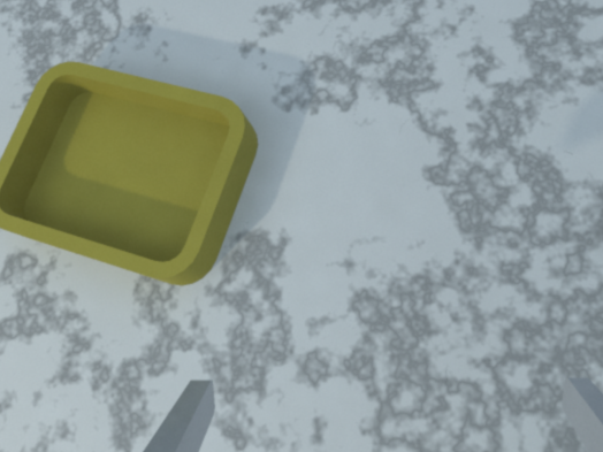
From where the picture was taken, the tray at pixel (124, 171) is about 292 millimetres away.
The depth of pixel (311, 337) is 250 millimetres.
Comparing pixel (459, 395) and pixel (403, 24), the more distant object is pixel (403, 24).
